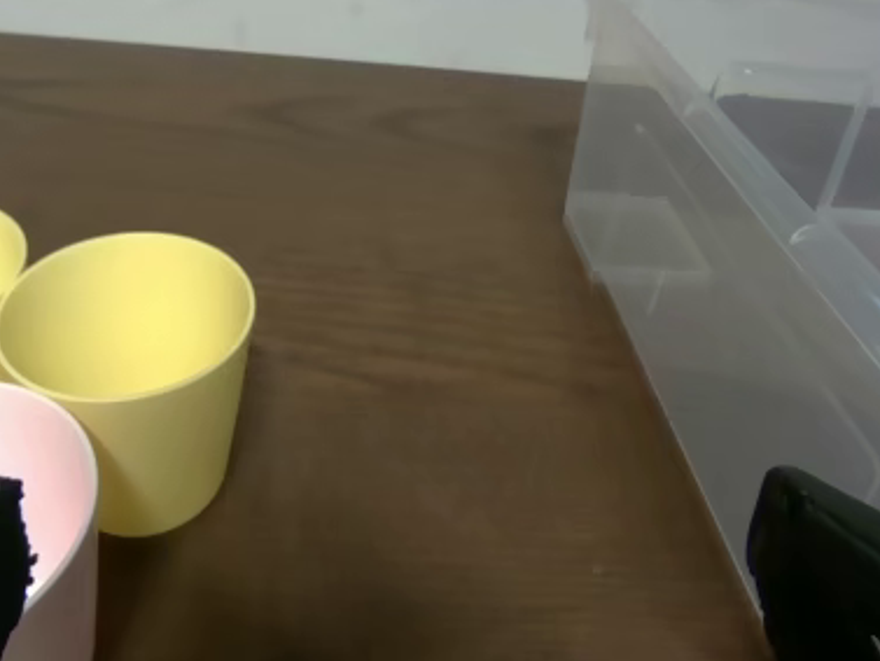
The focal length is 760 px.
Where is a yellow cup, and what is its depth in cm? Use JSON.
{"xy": [127, 314], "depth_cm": 27.4}
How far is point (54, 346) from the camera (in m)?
0.26
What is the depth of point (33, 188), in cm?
42.6
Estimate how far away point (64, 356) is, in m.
0.26
